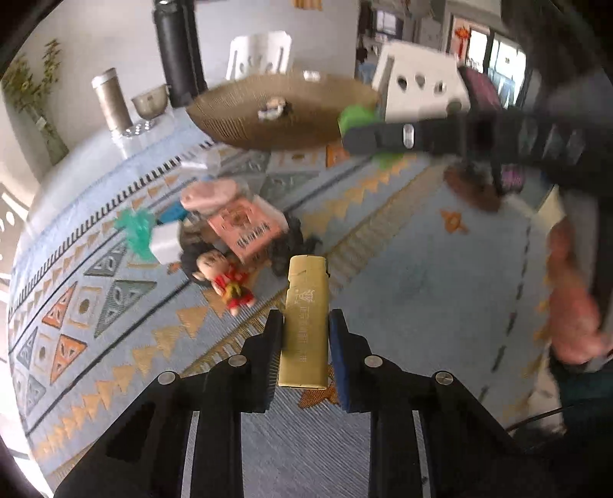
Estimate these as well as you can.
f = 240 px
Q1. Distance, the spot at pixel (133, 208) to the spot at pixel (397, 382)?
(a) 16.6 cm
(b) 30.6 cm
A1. (b) 30.6 cm

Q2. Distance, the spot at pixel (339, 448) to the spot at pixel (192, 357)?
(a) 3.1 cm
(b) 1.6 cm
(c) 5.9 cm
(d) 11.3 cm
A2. (d) 11.3 cm

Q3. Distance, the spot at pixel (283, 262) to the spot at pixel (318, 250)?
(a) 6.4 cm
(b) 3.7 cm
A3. (b) 3.7 cm

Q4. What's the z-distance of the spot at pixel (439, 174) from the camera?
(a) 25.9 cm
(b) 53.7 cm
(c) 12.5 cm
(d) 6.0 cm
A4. (a) 25.9 cm

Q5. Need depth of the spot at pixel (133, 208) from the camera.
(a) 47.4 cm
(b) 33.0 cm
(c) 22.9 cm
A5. (c) 22.9 cm

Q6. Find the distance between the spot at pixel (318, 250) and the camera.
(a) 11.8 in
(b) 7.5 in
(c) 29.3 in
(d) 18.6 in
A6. (b) 7.5 in

